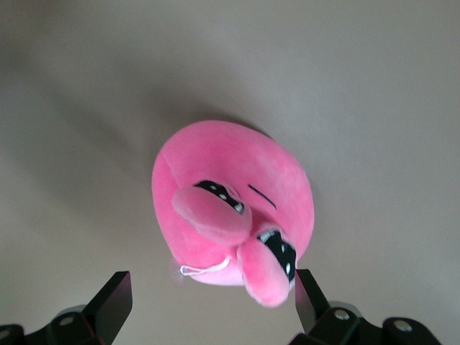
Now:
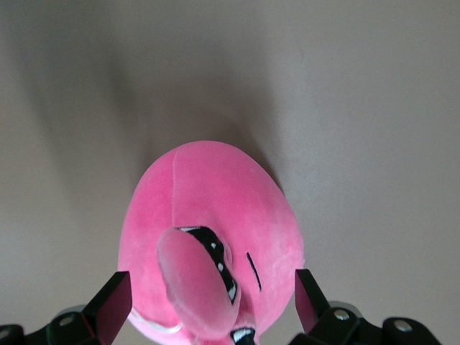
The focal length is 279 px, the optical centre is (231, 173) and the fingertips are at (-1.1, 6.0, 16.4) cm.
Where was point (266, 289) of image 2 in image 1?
[280, 205]
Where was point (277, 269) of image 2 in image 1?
[282, 186]
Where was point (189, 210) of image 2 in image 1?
[188, 177]
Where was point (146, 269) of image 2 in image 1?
[183, 234]
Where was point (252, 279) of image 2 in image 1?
[263, 201]
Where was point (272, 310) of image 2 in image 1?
[298, 219]
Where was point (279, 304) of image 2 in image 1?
[303, 213]
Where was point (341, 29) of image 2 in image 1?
out of view
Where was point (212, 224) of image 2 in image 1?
[209, 177]
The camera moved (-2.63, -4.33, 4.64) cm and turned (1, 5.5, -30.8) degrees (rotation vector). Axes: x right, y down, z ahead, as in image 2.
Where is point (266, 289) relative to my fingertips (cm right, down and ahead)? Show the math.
Same point in image 1: (280, 205)
Lens distortion: small
Corrected for the turn = (280, 205) rotated by (-1, -5.5, 30.8) degrees = (230, 223)
Disparity in y = 223 - 289 = -66 px
Pixels from centre = 223 - 173 = 50 px
Depth = (focal length * move down - pixels from centre * move ahead) / disparity = (279 * (-4.33) - 50 * 4.64) / (-66) = (-1208.07 - 232) / (-66) = -1440.07 / (-66) = 21.8 cm
Right of the camera = (x - centre x) * depth / focal length = (266 - 231) * 21.8 / 279 = 2.7 cm
Down from the camera = (y - centre y) * depth / focal length = (289 - 173) * 21.8 / 279 = 9.1 cm
From the fingertips = (right, down, depth) - fingertips = (2.7, 9.1, 21.8) - (-1.1, 6.0, 16.4) = (3.8, 3.1, 5.4) cm
Would closing now pinch that exact spot? no
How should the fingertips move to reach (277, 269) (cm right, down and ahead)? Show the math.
Same point in image 1: (282, 186)
Lens distortion: small
Corrected for the turn = (282, 186) rotated by (-1, -5.5, 30.8) degrees = (241, 208)
Disparity in y = 208 - 269 = -61 px
Pixels from centre = 208 - 173 = 35 px
Depth = (focal length * move down - pixels from centre * move ahead) / disparity = (279 * (-4.33) - 35 * 4.64) / (-61) = (-1208.07 - 162.4) / (-61) = -1370.47 / (-61) = 22.5 cm
Right of the camera = (x - centre x) * depth / focal length = (277 - 231) * 22.5 / 279 = 3.7 cm
Down from the camera = (y - centre y) * depth / focal length = (269 - 173) * 22.5 / 279 = 7.7 cm
From the fingertips = (right, down, depth) - fingertips = (3.7, 7.7, 22.5) - (-1.1, 6.0, 16.4) = (4.8, 1.7, 6.1) cm
Would closing now pinch that exact spot? no
